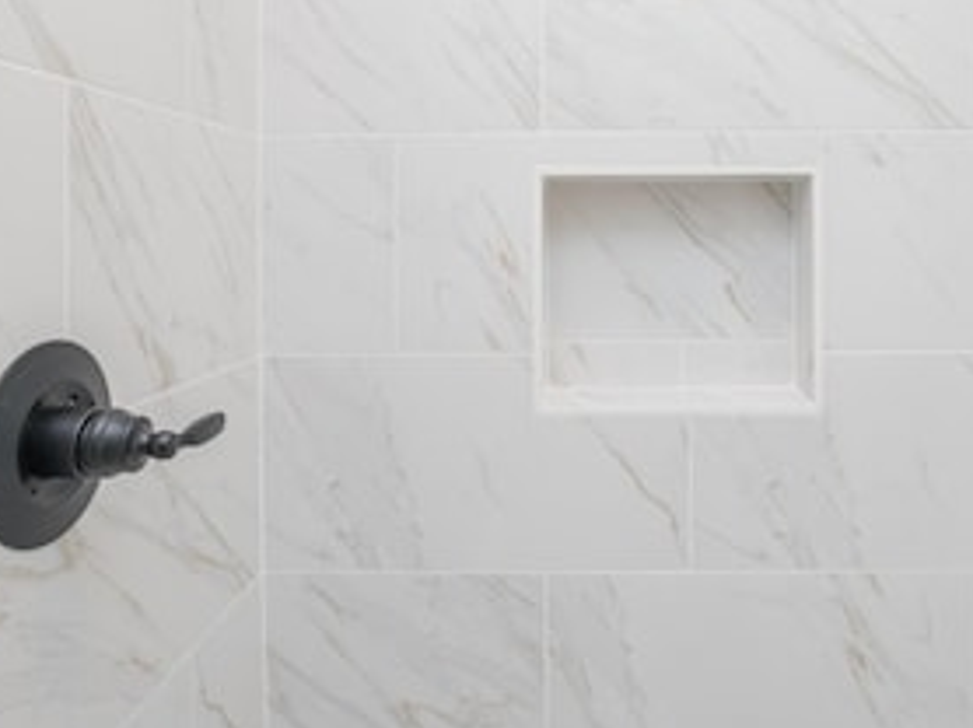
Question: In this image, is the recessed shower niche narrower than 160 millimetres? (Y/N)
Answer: N

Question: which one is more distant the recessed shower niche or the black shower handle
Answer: The recessed shower niche

